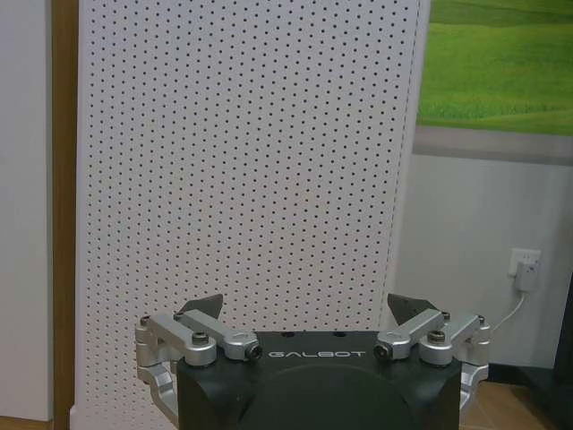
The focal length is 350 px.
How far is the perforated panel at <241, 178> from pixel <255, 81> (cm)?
15.0 cm
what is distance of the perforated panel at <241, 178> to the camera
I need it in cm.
55.6 cm
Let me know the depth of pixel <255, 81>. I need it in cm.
53.5 cm
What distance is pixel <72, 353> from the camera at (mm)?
705 mm
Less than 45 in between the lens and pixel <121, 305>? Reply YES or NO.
YES
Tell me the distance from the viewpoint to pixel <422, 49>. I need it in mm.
526 mm
